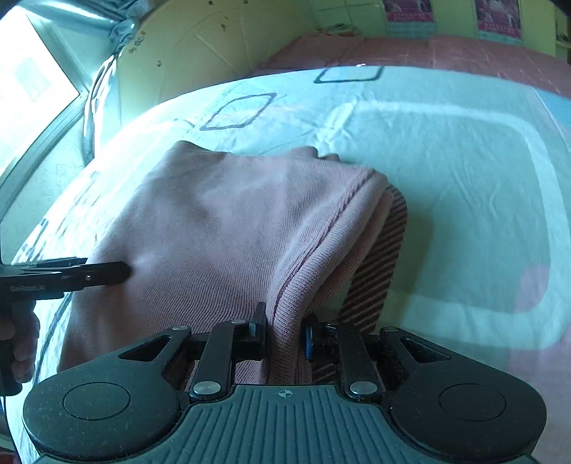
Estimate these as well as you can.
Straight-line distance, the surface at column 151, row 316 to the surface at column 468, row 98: 0.375 metres.
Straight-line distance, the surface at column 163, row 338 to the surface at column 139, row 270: 0.105 metres.
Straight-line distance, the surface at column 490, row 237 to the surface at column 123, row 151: 0.607 metres.
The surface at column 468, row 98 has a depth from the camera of 0.223 metres.
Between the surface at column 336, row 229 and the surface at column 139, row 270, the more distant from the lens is the surface at column 139, row 270.
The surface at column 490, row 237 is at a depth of 0.138 metres.
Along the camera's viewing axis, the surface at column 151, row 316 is 0.144 metres out.
